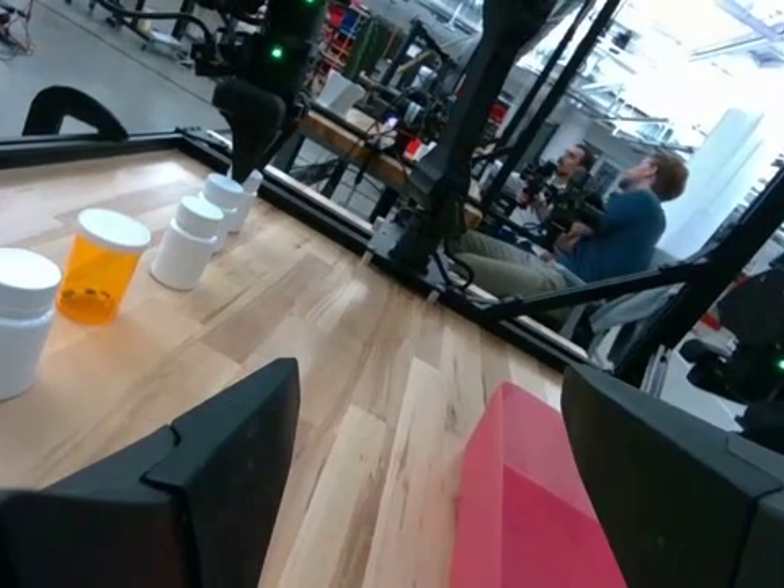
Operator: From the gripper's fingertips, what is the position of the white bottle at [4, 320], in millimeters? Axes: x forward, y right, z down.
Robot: 138, -193, -8
